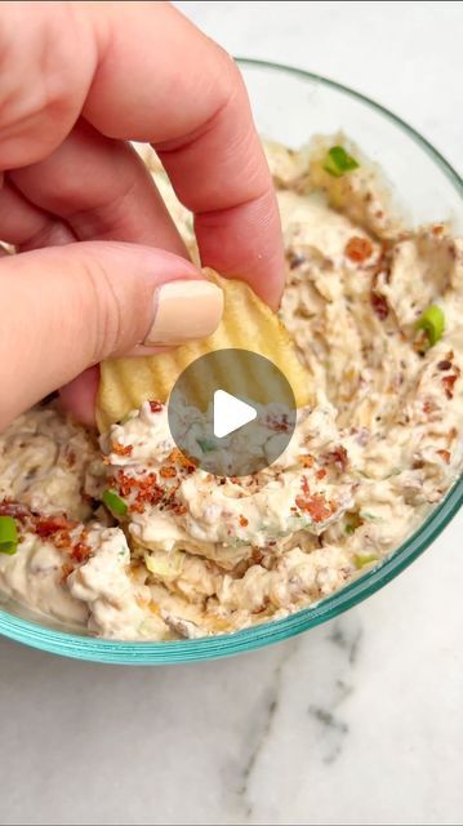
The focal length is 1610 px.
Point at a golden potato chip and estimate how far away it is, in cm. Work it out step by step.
Position in the image: (228, 333)
Edges: (99, 395), (288, 333)
Span in pixels = sqrt((288 - 99)^2 + (395 - 333)^2) = 199 px
Actual span ≈ 4.1 cm
Distance from the camera = focal length * actual span / span in pixels = 1610 * 4.1 / 199 = 33.2 cm
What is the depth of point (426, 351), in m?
0.34
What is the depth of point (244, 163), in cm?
32.0
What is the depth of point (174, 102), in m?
0.30
